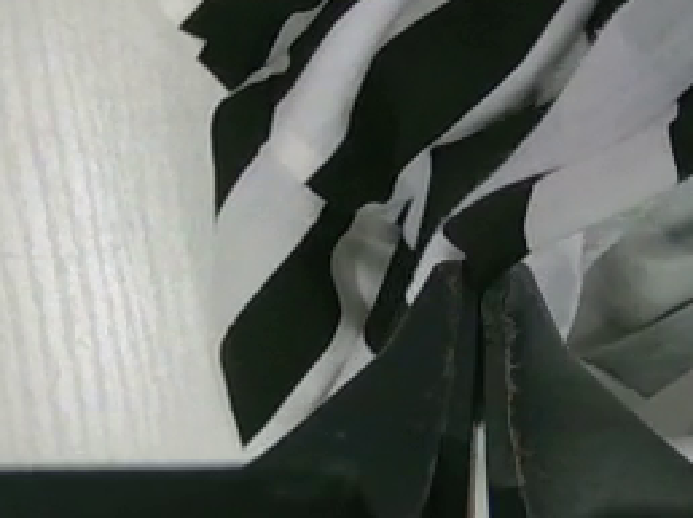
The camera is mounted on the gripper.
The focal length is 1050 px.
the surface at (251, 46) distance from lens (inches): 8.3
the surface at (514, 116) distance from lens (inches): 7.4
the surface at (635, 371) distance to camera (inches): 8.8
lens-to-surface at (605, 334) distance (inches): 8.9
